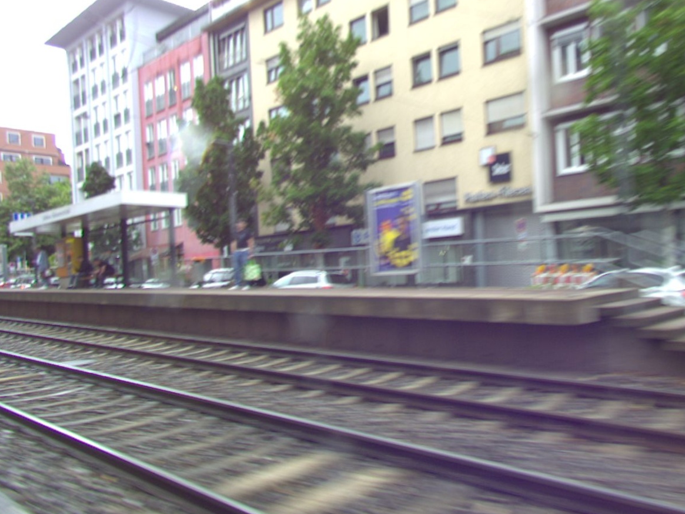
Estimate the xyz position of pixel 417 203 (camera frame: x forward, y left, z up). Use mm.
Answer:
(12011, -1555, 1061)

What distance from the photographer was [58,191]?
70847 millimetres

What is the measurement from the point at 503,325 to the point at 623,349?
6.15 feet

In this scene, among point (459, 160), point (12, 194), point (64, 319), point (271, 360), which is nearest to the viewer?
point (271, 360)

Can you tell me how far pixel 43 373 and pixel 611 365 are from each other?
28.8 feet

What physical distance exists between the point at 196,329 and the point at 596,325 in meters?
10.8

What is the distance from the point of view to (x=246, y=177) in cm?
3058

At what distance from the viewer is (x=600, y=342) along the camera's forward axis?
303 inches

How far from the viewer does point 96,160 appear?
49930 mm

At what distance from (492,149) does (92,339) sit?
15.3 m

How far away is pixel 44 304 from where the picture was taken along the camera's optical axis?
937 inches

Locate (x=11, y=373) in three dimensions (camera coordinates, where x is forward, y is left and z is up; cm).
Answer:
(988, 518, -179)

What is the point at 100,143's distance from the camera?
48.9 meters

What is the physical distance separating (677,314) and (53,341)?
44.0ft

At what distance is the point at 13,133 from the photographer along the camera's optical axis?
82949mm

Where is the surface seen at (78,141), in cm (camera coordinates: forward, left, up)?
(5226, 2188, 939)

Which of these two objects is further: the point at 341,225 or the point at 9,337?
the point at 341,225

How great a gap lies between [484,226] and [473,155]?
2859mm

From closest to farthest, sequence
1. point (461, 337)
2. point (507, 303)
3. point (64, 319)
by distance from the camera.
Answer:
point (507, 303), point (461, 337), point (64, 319)

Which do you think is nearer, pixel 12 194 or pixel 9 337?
pixel 9 337

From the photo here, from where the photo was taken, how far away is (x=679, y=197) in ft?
45.9

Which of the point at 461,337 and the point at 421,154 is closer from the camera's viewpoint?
the point at 461,337

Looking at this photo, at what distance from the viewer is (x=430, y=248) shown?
11834 millimetres
